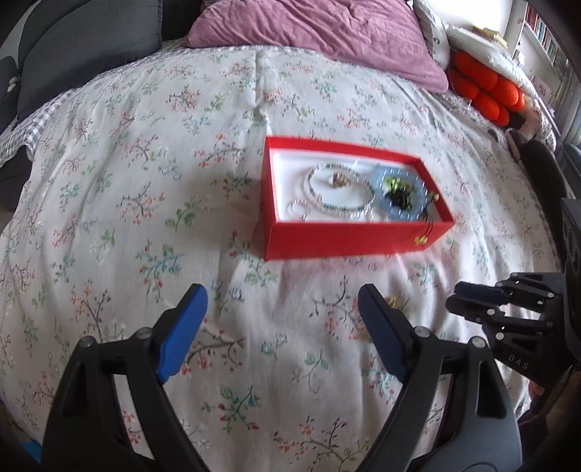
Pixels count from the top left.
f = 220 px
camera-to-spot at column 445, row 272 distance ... 8.0 inches
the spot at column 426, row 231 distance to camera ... 6.6 inches
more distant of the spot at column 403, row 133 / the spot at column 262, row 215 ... the spot at column 403, row 133
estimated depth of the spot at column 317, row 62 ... 13.6 inches
